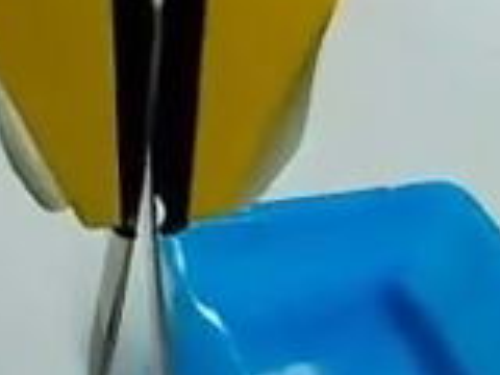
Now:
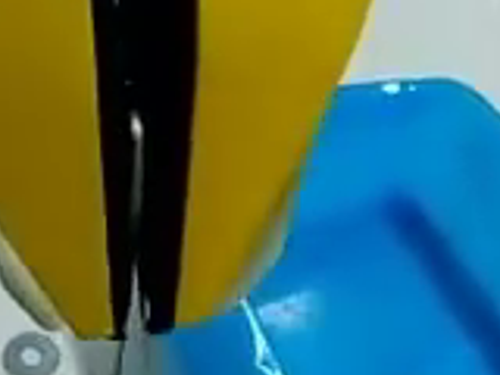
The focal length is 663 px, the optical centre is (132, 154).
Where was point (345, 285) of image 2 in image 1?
[339, 367]
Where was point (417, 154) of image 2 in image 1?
[411, 246]
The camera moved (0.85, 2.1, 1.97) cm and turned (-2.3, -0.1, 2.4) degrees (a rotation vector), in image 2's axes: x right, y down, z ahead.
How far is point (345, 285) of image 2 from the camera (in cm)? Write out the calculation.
In image 1: (339, 367)
Lens distortion: too large to triangulate
Depth ≈ 20.2 cm
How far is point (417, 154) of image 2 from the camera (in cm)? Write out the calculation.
In image 1: (411, 246)
Lens distortion: too large to triangulate
Depth ≈ 21.8 cm
